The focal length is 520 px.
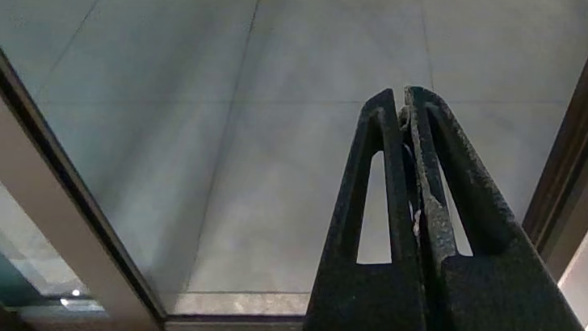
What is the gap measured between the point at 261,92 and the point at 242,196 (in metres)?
0.372

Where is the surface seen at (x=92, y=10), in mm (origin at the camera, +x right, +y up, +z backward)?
(-709, 553, -1895)

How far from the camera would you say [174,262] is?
1.248 metres

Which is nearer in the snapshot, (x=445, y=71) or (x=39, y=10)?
(x=445, y=71)

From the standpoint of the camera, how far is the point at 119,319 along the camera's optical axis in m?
1.115

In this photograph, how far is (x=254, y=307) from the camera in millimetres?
1150

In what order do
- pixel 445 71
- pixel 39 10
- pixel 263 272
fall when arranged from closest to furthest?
pixel 263 272
pixel 445 71
pixel 39 10

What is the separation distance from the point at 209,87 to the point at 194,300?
674 mm

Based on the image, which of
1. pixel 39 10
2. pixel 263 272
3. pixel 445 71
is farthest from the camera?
pixel 39 10

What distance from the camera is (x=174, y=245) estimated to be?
1.275 m

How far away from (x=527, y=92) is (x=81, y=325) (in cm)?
128.5

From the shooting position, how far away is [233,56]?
66.19 inches

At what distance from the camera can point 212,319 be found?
1130 mm

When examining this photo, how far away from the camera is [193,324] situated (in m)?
1.118

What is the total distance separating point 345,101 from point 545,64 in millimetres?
651

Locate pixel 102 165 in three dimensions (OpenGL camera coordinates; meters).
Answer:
(-0.500, 0.002, -1.449)

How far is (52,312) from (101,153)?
477 millimetres

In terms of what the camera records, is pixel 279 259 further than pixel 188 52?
No

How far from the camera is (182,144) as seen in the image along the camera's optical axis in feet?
4.811

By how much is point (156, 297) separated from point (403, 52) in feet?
3.346

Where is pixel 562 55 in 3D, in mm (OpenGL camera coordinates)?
(858, 350, -1545)

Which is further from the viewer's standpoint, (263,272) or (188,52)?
(188,52)

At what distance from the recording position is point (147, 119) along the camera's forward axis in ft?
5.052
